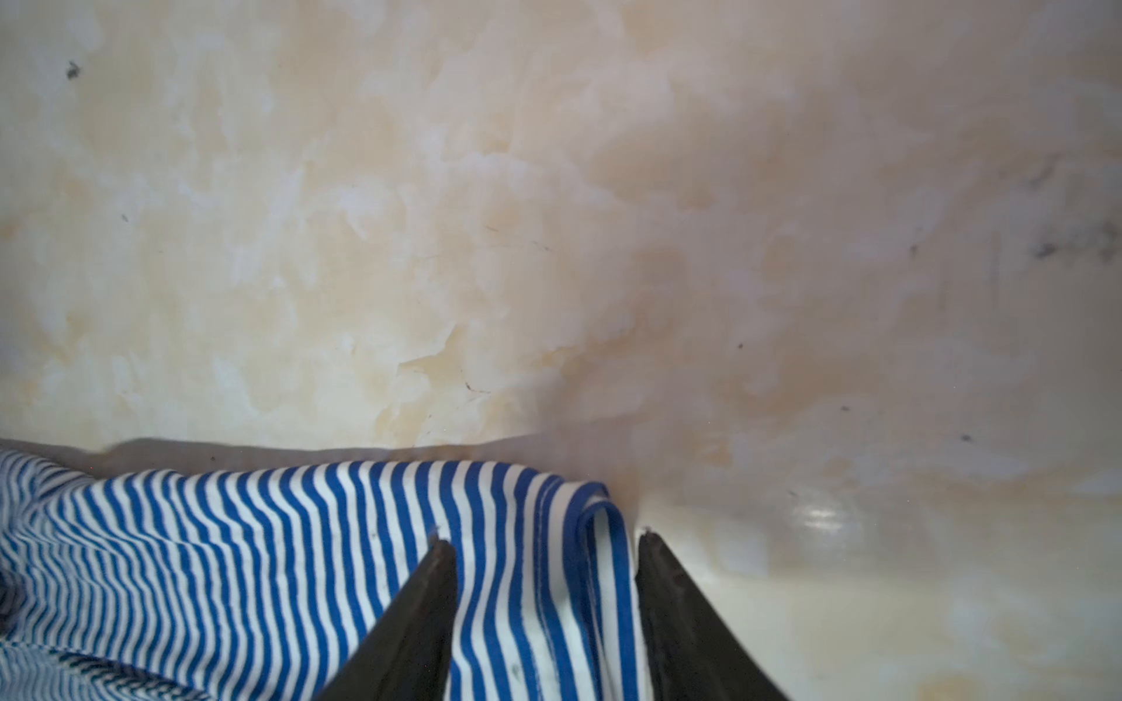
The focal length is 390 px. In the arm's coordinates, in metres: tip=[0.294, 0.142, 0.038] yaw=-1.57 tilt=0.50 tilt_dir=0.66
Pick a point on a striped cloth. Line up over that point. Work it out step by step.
Striped cloth: at (216, 585)
Going straight down, the gripper lands at: (556, 532)
Gap right in the image ≈ -0.148 m
Gap up in the image ≈ -0.051 m
Image right, in the arm's axes = (cos(yaw), sin(yaw)) = (cos(-1.57), sin(-1.57)) = (0.001, -1.000)
Image up, in the arm's axes = (-sin(yaw), cos(yaw)) = (1.000, 0.001)
Move = gap right × image right + gap up × image up = -0.148 × (0.001, -1.000) + (-0.051) × (1.000, 0.001) = (-0.051, 0.148) m
Goal = tip + move = (0.294, 0.142) + (-0.051, 0.148) = (0.243, 0.290) m
Length of the move = √((-0.051)² + 0.148²) = 0.157 m
Lined up before the move (within 0.02 m)? 0.157 ≥ 0.02, so no
